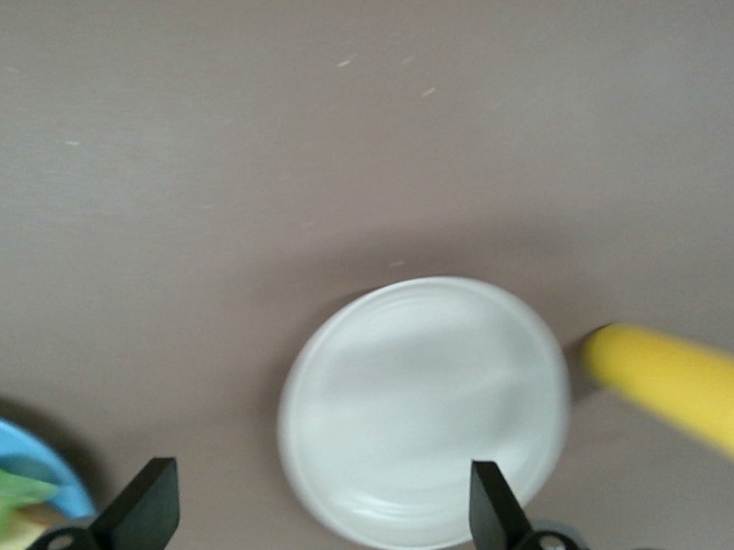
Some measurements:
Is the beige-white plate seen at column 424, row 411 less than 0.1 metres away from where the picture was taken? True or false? False
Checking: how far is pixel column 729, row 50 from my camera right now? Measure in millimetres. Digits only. 344
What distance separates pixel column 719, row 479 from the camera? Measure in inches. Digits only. 15.2
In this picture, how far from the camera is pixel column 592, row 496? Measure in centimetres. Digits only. 37.4
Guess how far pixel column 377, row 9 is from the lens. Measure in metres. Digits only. 0.312
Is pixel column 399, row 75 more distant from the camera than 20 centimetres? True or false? True
